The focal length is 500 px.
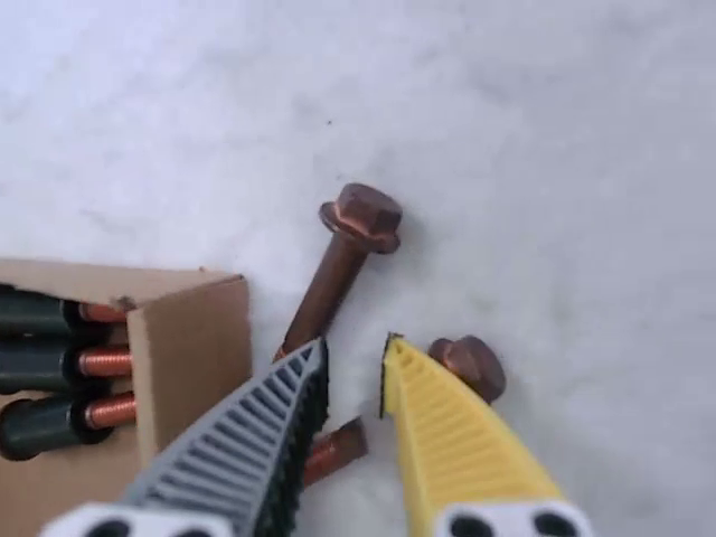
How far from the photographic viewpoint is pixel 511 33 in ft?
0.366

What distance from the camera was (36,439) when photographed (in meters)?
0.158

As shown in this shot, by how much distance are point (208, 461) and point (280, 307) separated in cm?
5.8

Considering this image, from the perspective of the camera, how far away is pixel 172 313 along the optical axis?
0.118m

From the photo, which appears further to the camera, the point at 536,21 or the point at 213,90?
the point at 213,90

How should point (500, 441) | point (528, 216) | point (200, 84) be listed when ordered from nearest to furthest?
point (500, 441), point (528, 216), point (200, 84)

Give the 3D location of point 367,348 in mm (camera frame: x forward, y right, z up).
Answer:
(137, 2, -22)

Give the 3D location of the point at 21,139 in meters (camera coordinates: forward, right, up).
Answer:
(0.163, -0.109, 0.042)

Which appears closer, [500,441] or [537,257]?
[500,441]

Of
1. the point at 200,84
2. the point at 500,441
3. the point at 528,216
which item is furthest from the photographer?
the point at 200,84

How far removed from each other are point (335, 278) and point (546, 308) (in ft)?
0.169

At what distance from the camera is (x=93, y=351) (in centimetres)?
15.4

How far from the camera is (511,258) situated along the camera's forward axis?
121mm

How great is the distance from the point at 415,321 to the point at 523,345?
0.088 feet

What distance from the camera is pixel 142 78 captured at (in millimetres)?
143

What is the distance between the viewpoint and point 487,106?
0.381 ft

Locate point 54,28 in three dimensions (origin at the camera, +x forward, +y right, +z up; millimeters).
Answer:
(150, -91, 72)

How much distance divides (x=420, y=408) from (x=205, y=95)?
0.099 meters

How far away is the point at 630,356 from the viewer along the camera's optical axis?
116mm

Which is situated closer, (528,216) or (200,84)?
(528,216)

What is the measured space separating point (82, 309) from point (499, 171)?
0.125 m

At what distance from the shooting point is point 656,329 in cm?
11.3
